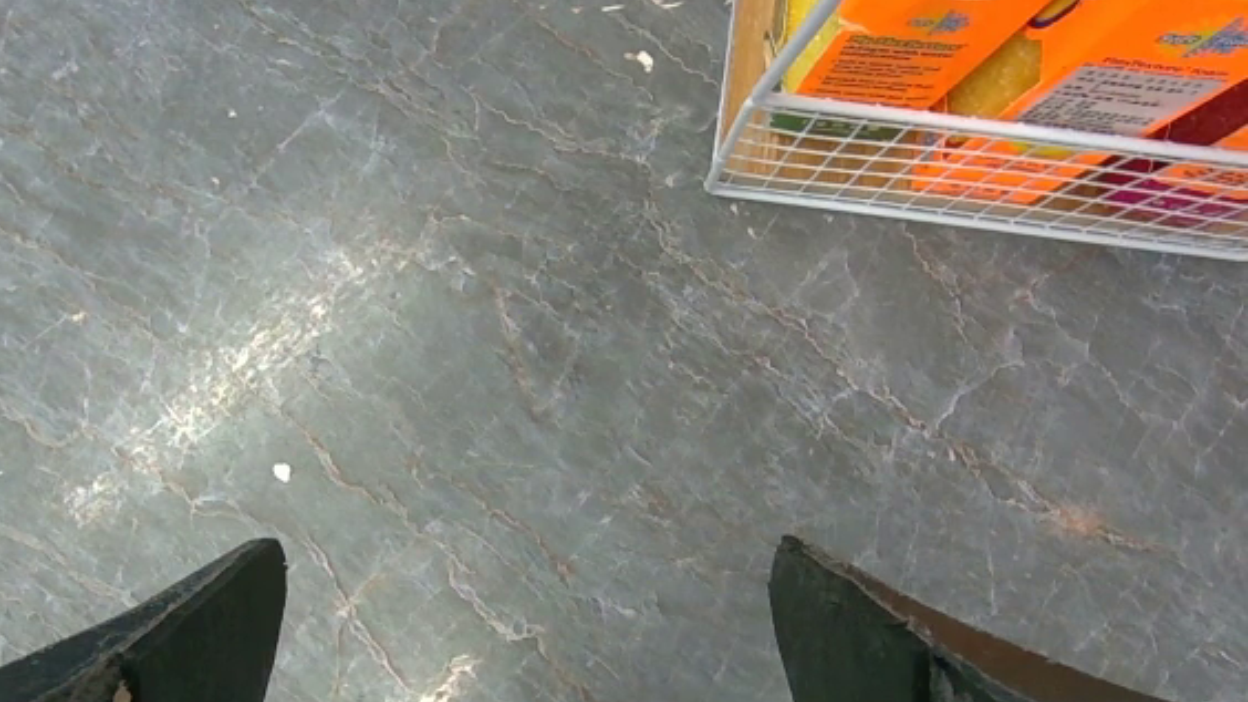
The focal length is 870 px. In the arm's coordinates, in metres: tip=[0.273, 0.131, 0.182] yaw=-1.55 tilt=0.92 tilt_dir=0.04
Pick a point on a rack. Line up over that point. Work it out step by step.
Rack: pixel (788, 147)
Where the gripper would land: (540, 525)
Gap right in the image: about 0.080 m
Gap up in the image: about 0.119 m
Image right, in the arm's axes = (cos(yaw), sin(yaw)) = (cos(-1.55), sin(-1.55)) = (0.021, -1.000)
Image up, in the arm's axes = (-sin(yaw), cos(yaw)) = (1.000, 0.021)
Move = gap right * image right + gap up * image up = 0.080 * (0.021, -1.000) + 0.119 * (1.000, 0.021) = (0.121, -0.078) m
Goal = tip + move = (0.273, 0.131) + (0.121, -0.078) = (0.394, 0.053) m
Length of the move = sqrt(0.121^2 + (-0.078)^2) = 0.144 m
Lined up to begin with (within 0.02 m)? 0.144 >= 0.02, so no
